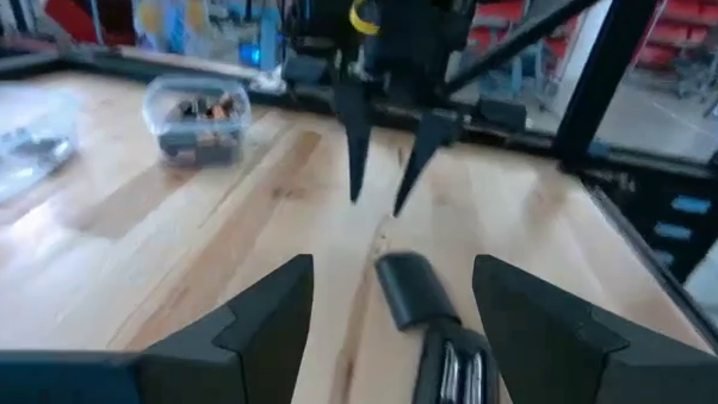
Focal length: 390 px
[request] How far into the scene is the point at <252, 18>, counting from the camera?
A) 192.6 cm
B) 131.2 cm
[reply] A)
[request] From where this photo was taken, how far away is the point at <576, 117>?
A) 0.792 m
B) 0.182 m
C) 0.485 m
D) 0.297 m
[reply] C)
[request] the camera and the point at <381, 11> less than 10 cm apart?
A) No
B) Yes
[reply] A)
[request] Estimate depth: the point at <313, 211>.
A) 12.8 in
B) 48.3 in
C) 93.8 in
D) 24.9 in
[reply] A)
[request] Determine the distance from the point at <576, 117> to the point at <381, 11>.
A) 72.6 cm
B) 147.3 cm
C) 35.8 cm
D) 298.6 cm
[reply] C)
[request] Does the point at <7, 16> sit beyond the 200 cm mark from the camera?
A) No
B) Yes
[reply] B)
